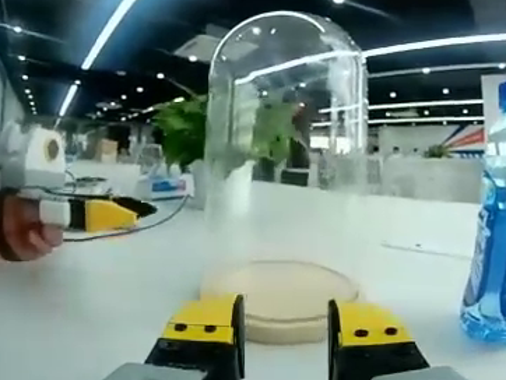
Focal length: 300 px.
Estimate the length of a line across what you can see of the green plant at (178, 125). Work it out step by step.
Real size: about 15.0 cm
Edges: (178, 99), (178, 164)
Size in the image = 164 - 99 = 65 px
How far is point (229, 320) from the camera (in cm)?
8.3
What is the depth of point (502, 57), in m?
3.596
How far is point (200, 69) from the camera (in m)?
4.874
